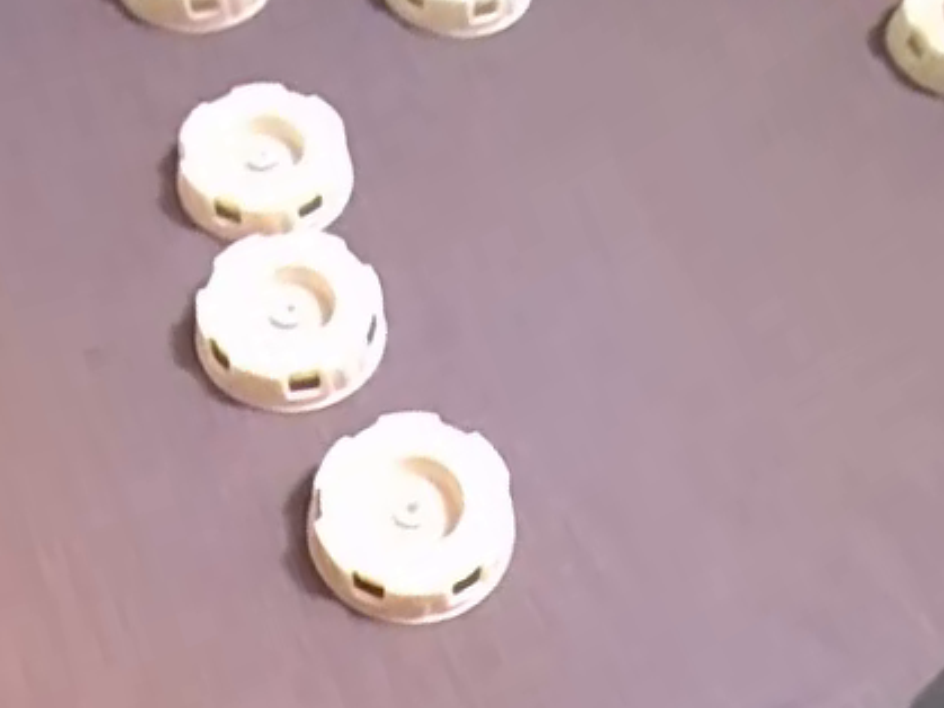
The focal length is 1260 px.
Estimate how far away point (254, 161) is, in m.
0.46
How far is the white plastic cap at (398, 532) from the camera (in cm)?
39.1
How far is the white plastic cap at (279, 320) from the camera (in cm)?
43.0
